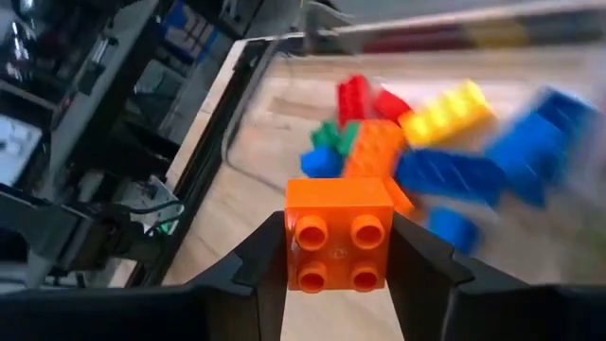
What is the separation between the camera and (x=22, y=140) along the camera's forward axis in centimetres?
213.3

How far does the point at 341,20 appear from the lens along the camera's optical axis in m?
0.404

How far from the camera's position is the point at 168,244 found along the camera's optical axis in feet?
1.573

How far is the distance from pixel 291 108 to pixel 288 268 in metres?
0.356

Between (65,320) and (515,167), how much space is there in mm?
187

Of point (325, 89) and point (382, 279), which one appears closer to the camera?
point (382, 279)

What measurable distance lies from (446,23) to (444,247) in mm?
289

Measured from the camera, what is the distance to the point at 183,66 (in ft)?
10.954

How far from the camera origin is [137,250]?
0.457 meters

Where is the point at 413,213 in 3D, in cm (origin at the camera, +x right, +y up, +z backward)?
(8.7, -3.5, -25.5)

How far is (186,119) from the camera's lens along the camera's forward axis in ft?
9.735

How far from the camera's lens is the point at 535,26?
242 mm

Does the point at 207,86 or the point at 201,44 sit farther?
the point at 201,44

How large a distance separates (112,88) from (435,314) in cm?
82.3

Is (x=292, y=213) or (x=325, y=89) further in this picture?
(x=325, y=89)

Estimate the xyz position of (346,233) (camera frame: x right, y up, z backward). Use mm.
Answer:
(11, -18, -90)

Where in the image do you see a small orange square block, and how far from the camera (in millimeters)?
(338, 236), 90 millimeters

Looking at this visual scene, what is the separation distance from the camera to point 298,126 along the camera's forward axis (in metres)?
0.401
